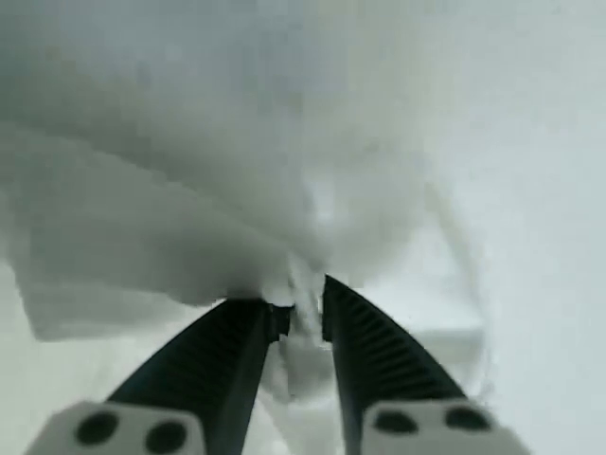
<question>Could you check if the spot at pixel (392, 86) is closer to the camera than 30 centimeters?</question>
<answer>yes</answer>
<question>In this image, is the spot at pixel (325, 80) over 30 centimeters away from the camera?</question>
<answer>no</answer>
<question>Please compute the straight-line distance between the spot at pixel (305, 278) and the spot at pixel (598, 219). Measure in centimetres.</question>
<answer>Looks like 10.0 centimeters.</answer>
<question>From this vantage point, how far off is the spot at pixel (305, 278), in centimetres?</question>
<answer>Depth: 13.9 centimeters.</answer>
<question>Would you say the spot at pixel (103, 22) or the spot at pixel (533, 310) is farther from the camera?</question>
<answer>The farther one is the spot at pixel (533, 310).</answer>
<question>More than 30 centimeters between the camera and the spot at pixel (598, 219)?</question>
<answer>no</answer>
